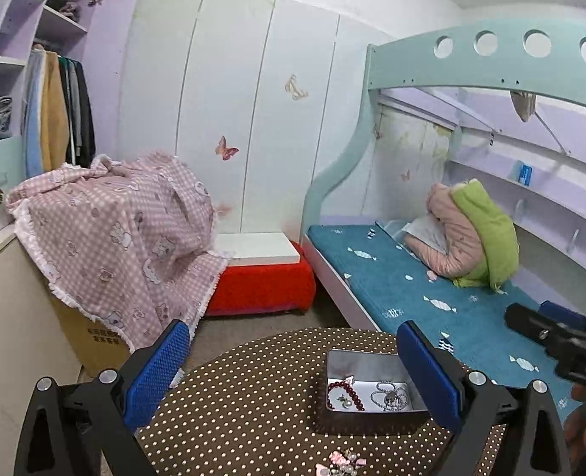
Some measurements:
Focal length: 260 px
1. The pink checked cloth near column 122, row 239 or the red bench near column 262, row 282: which one is nearer the camera?
The pink checked cloth
2. What depth would a depth sensor at the camera report for the round brown polka-dot table near column 241, row 425 (centimeters)? A rough figure will do.
25 cm
3. In terms of distance to the camera, which is greater: the grey metal tin near column 360, row 419 or the spot at column 473, row 233?
The spot at column 473, row 233
4. Based on this photo, what's the distance between the pink checked cloth near column 122, row 239 and the round brown polka-dot table near column 241, row 425 (centimeters)? A rough figure will do.
58 cm
5. Work out how far the grey metal tin near column 360, row 419 is from the spot at column 384, row 172. I need it in centimeters. A rough figure will do.
164 cm
6. Work out how far the spot at column 308, row 263 is from the camera's viewpoint. I need it in centimeters. A rough figure will do.
152 cm
7. I'd like the distance from the camera to the spot at column 188, row 210. I need it in centimeters. A rough figure will do.
104 cm
